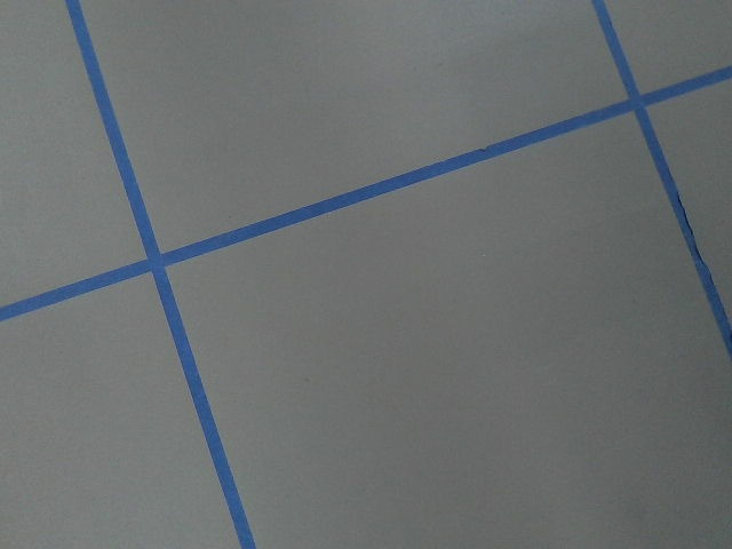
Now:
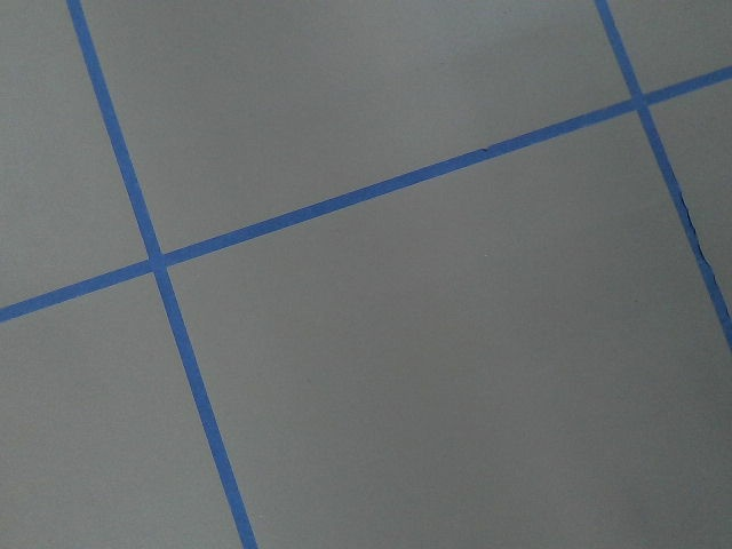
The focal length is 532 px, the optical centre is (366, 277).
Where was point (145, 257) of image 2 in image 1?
[144, 257]
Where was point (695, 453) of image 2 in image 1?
[693, 453]
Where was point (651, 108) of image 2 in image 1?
[648, 108]
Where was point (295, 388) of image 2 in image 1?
[293, 387]
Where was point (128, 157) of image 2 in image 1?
[127, 157]
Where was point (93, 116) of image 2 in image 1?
[92, 116]
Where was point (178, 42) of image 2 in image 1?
[177, 43]
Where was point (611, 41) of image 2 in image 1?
[609, 42]
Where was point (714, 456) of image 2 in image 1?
[711, 456]
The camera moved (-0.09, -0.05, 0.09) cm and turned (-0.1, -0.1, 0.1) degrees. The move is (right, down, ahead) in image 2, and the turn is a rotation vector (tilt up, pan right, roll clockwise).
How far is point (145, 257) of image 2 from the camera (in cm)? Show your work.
Same point in image 1: (144, 257)
Lens distortion: small
Without the rotation = (144, 257) rotated by (0.1, 0.1, -0.1) degrees = (145, 256)
Shift in y = 256 − 257 = -1 px, too small to triangulate
Depth by eye ≈ 40.0 cm
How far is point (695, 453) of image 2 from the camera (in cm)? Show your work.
Same point in image 1: (693, 453)
Lens distortion: small
Without the rotation = (693, 453) rotated by (0.1, 0.1, -0.1) degrees = (694, 452)
Shift in x = 694 − 695 = -1 px, too small to triangulate
Depth by eye ≈ 41.0 cm
